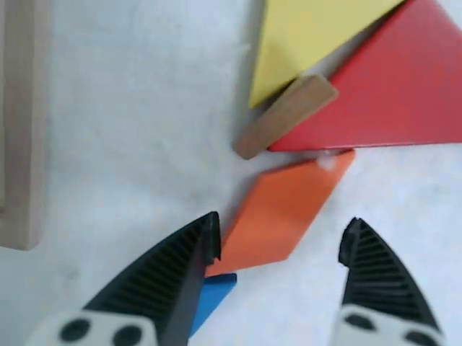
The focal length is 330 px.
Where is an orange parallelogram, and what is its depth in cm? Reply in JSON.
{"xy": [281, 212], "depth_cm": 12.8}
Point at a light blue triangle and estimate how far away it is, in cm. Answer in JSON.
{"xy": [210, 295], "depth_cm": 13.9}
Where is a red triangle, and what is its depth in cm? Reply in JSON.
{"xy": [375, 101], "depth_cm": 11.1}
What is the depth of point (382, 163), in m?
0.127
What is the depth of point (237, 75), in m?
0.117
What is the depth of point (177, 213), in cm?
13.6
